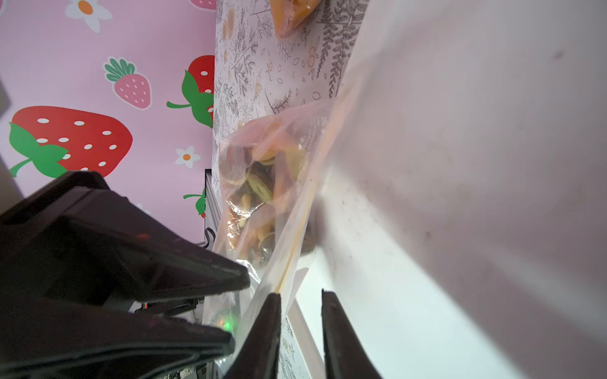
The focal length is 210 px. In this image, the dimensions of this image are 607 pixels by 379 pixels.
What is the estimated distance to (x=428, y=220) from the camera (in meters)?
0.10

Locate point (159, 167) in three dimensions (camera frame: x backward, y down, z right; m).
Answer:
(-0.570, -0.045, -0.375)

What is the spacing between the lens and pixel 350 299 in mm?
145

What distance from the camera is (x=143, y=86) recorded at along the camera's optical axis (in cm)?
46.6

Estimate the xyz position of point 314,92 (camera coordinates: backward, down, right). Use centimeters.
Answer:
(-16.8, -6.9, 1.2)

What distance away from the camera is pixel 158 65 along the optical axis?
0.46 m

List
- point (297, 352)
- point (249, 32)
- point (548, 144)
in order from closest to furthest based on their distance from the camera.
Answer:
point (548, 144)
point (297, 352)
point (249, 32)

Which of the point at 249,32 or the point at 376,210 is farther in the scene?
the point at 249,32

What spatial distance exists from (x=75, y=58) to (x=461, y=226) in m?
0.62

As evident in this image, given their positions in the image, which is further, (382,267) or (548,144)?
(382,267)

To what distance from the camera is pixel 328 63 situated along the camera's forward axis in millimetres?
152

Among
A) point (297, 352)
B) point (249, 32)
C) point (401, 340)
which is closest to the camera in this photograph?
point (401, 340)

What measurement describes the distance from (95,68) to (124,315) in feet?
1.78

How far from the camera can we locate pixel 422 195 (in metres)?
0.10

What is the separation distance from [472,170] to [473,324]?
0.06m

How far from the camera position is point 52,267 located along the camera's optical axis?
8.3 cm

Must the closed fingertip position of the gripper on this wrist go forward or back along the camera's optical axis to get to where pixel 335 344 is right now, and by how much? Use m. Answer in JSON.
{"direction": "back", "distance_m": 0.029}

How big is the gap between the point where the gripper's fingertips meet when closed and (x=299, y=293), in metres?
0.12

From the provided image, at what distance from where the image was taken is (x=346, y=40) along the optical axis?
0.14 metres

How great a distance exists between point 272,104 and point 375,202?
6.33 inches

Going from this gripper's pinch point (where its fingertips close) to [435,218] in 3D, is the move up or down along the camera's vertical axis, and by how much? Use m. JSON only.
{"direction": "up", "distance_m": 0.037}

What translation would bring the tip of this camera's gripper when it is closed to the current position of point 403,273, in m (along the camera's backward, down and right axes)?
(-0.015, -0.008, 0.053)

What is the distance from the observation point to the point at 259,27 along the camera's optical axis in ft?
0.81

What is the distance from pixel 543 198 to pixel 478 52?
0.05m

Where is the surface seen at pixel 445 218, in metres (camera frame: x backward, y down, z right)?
(-0.091, 0.013, 0.062)

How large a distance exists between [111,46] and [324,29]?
1.593 ft

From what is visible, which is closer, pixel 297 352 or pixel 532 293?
pixel 532 293
